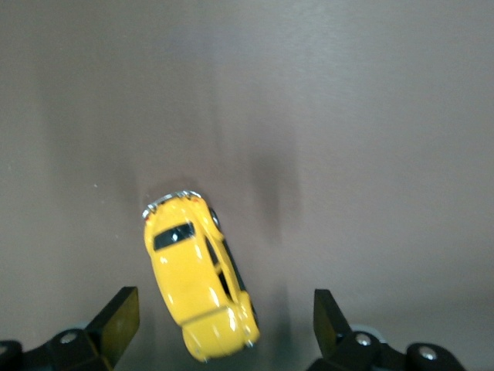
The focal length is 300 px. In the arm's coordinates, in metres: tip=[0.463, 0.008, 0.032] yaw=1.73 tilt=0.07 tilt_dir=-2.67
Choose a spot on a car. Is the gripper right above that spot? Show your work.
Car: pixel (206, 297)
Where the gripper would land: (231, 281)
Offset right in the picture ≈ -0.015 m
Offset up in the picture ≈ -0.006 m
Picture right, in the arm's axes = (cos(yaw), sin(yaw)) = (cos(1.73), sin(1.73)) = (-0.159, 0.987)
Picture up, in the arm's axes = (-sin(yaw), cos(yaw)) = (-0.987, -0.159)
Move = offset right × picture right + offset up × picture up = -0.015 × (-0.159, 0.987) + (-0.006) × (-0.987, -0.159) = (0.008, -0.014) m
Target = tip + move = (0.463, 0.008) + (0.008, -0.014) = (0.471, -0.006) m
Length of the move = √(0.008² + (-0.014)²) = 0.016 m
Lined up (within 0.02 m)? 0.016 < 0.02, so yes
